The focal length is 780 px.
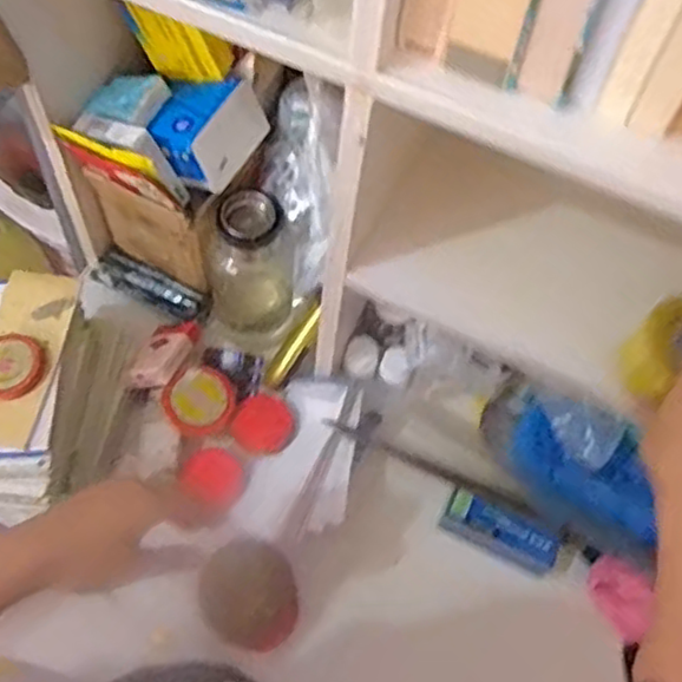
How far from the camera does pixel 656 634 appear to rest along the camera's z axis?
440 millimetres

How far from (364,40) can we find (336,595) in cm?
53.8

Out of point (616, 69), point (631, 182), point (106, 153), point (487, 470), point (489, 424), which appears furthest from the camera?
point (489, 424)

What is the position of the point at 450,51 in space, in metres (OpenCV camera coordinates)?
(0.064, -0.170, 0.450)

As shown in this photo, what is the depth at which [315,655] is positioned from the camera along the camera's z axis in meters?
0.773

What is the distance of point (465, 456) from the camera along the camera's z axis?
0.816m

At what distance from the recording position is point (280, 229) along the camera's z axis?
0.714 metres

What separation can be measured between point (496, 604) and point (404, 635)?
95 mm

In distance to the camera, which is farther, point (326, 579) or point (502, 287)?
point (326, 579)

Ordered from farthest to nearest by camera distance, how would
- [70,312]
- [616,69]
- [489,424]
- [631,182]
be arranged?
[489,424] > [70,312] > [631,182] > [616,69]

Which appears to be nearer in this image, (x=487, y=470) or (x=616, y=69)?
(x=616, y=69)

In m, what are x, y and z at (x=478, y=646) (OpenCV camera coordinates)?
(0.132, 0.294, 0.795)

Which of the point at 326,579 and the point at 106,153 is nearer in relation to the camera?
the point at 106,153

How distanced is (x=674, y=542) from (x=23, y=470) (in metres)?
0.513

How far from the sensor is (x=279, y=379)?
0.814 meters

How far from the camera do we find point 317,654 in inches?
30.61

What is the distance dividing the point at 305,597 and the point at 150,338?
1.003 feet

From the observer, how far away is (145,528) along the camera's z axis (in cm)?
52.4

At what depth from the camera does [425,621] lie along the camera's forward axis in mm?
799

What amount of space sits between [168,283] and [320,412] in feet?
0.735

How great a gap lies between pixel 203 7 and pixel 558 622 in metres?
0.633

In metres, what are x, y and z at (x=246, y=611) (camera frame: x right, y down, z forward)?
(-0.086, 0.242, 0.720)

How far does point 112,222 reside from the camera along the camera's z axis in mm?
793
